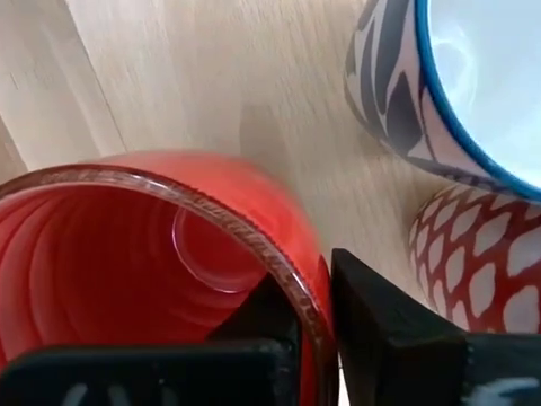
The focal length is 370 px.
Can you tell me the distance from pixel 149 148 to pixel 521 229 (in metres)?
0.15

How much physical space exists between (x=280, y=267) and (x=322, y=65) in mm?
128

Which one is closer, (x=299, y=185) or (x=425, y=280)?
(x=425, y=280)

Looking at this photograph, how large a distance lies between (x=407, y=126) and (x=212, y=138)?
0.11 metres

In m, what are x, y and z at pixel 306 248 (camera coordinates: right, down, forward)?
(0.009, 0.012, 0.093)

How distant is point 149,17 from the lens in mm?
166

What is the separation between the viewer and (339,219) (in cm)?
18.3

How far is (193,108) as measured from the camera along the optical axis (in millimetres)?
173

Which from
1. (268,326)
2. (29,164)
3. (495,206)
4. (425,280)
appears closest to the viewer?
(268,326)

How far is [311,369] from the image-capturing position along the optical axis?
0.244 ft

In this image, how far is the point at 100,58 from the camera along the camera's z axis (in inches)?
6.65

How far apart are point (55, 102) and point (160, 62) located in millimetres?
86

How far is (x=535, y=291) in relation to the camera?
8.8 centimetres

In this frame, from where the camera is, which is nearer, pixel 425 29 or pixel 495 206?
pixel 425 29

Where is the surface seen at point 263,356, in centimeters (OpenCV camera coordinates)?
(-0.1, 1.5, 3.5)

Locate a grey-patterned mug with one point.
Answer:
(479, 91)

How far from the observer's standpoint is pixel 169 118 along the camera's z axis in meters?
0.17

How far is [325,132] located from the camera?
17.6 centimetres
